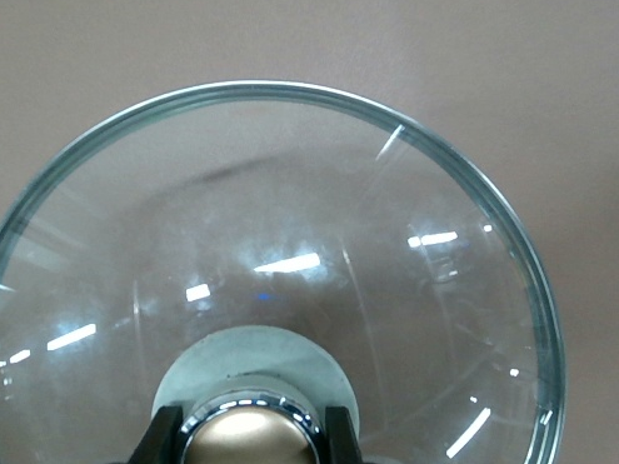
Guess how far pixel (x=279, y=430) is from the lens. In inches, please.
5.5
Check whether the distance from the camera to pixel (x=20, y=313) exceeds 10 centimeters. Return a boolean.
true
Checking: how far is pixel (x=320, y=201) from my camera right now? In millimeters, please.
285
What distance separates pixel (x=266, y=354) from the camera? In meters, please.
0.167
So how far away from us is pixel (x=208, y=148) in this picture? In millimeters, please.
279
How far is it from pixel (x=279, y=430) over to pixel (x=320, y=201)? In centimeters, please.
16.5
